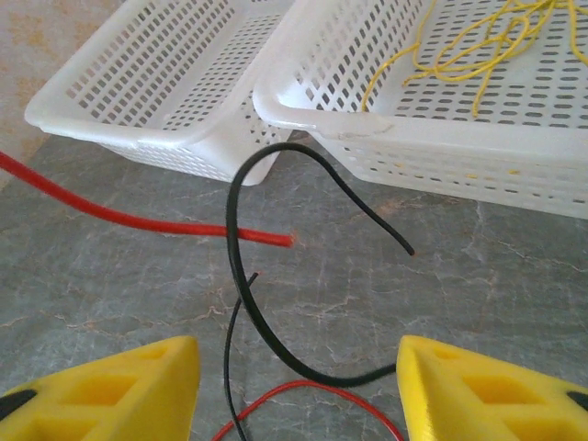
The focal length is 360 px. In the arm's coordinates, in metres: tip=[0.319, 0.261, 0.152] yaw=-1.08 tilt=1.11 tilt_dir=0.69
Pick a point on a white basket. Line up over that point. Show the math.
White basket: pixel (519, 156)
Spot straight below the gripper: (389, 414)
Error right in the image ≈ 0.077 m
Error up in the image ≈ 0.072 m
Image right, in the arm's axes = (cos(yaw), sin(yaw)) = (cos(-1.08), sin(-1.08)) = (0.471, -0.882)
Image up, in the arm's axes = (-sin(yaw), cos(yaw)) = (0.882, 0.471)
Move = error right × image right + error up × image up = 0.077 × (0.471, -0.882) + 0.072 × (0.882, 0.471) = (0.100, -0.034) m
Goal = tip + move = (0.319, 0.261) + (0.100, -0.034) = (0.419, 0.227) m
Length of the move = √(0.100² + (-0.034)²) = 0.106 m
Lined up before the move (within 0.02 m)? 0.106 ≥ 0.02, so no
